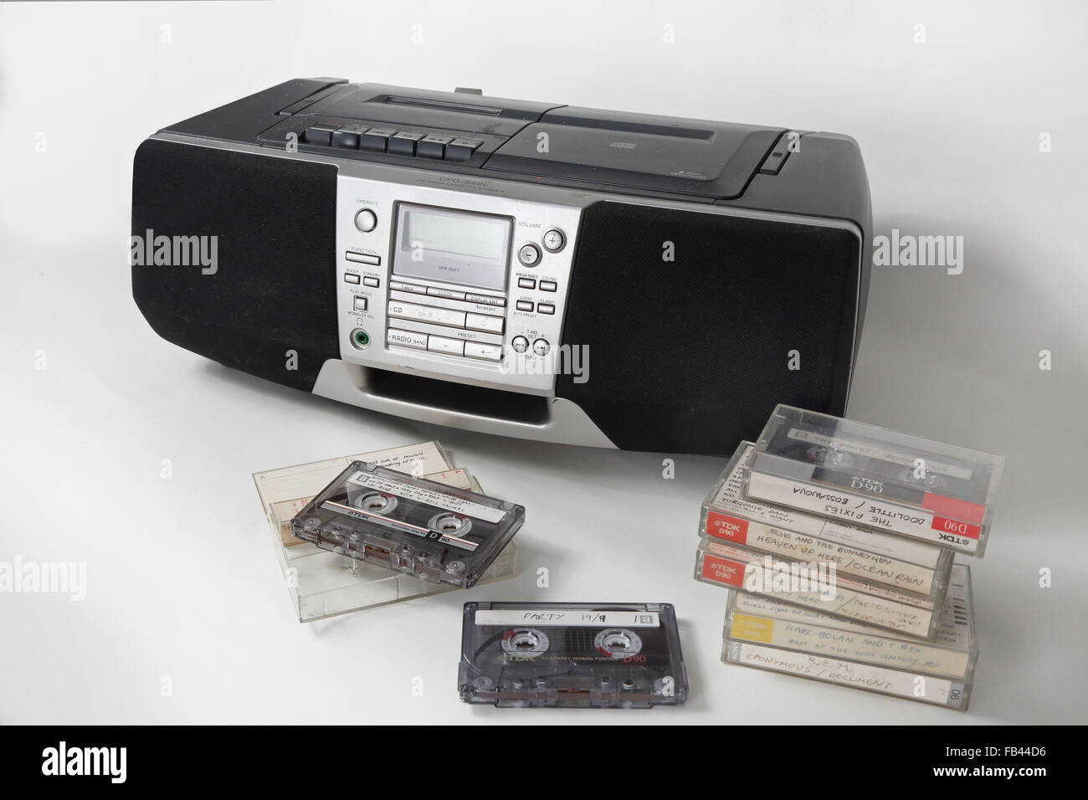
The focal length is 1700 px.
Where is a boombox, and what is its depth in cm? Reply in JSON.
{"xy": [507, 258], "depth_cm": 84.7}
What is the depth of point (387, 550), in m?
0.789
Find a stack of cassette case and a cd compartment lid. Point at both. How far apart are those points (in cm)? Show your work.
Stack of cassette case: pixel (849, 556), depth ≈ 73.3 cm
Cd compartment lid: pixel (640, 151), depth ≈ 88.8 cm
Gap in the image plane ≈ 21.4 cm
Depth gap = 88.8 − 73.3 = 15.5 cm
Straight-line distance = √(gap in the image plane² + depth gap²) = √(21.4² + 15.5²) = 26.4 cm
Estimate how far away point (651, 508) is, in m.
0.871
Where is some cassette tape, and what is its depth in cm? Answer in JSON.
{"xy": [875, 479], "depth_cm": 74.2}
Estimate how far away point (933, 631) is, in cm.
72.8
